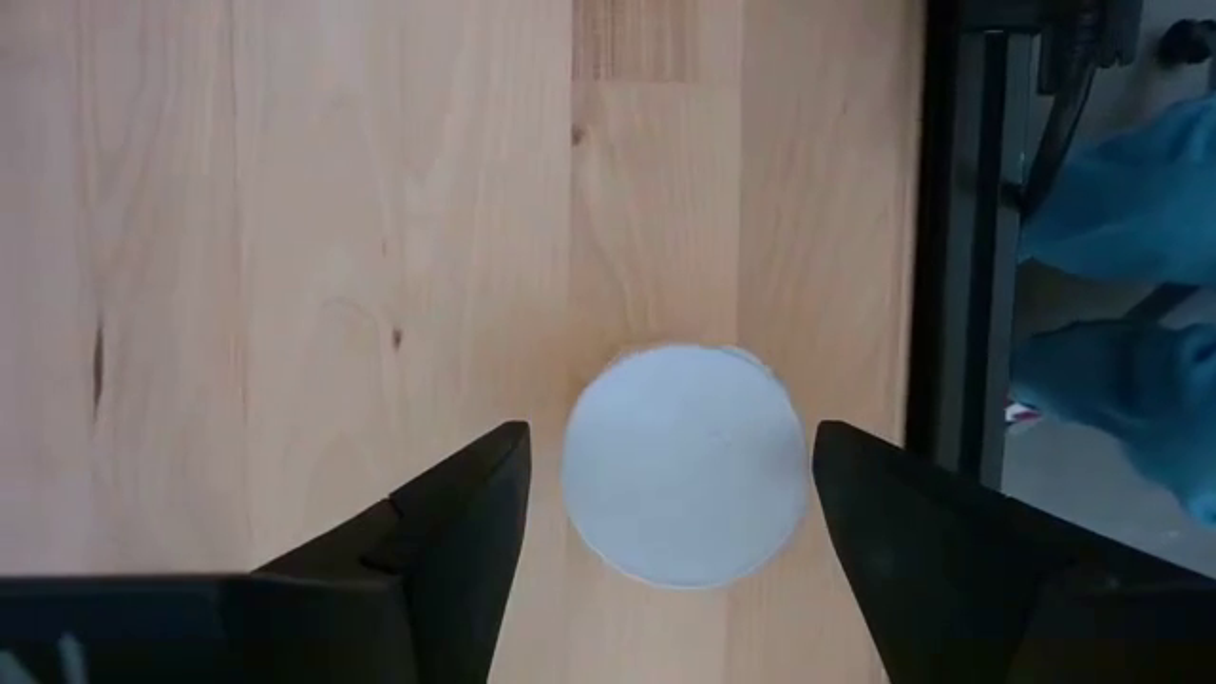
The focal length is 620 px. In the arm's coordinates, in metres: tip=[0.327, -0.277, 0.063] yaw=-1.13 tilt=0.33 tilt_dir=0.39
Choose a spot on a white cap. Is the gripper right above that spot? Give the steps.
White cap: at (684, 498)
Where the gripper would land: (670, 455)
Error right in the image ≈ 0.002 m
Error up in the image ≈ -0.008 m
Image right, in the arm's axes = (cos(yaw), sin(yaw)) = (cos(-1.13), sin(-1.13)) = (0.427, -0.904)
Image up, in the arm's axes = (-sin(yaw), cos(yaw)) = (0.904, 0.427)
Move = error right × image right + error up × image up = 0.002 × (0.427, -0.904) + (-0.008) × (0.904, 0.427) = (-0.006, -0.005) m
New position = tip + move = (0.327, -0.277) + (-0.006, -0.005) = (0.321, -0.282) m
Length of the move = √((-0.006)² + (-0.005)²) = 0.008 m
Lined up (within 0.02 m)? 0.008 < 0.02, so yes
